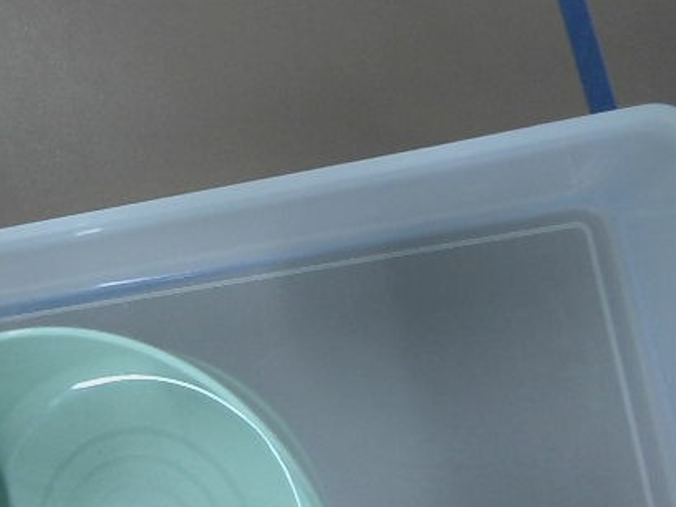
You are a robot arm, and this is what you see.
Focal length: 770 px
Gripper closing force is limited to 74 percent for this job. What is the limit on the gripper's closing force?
74 percent

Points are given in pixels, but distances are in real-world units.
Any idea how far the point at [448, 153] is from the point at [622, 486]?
15.2 cm.

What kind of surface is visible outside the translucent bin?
It is a plain, dull grey-brown surface.

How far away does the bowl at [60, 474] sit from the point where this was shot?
22.1 cm.

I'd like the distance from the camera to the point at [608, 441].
28.6 cm.

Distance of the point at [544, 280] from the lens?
29.5 cm.

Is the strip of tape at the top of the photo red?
No, the strip at the top is blue.

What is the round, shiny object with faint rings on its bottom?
It looks like a pale green bowl.

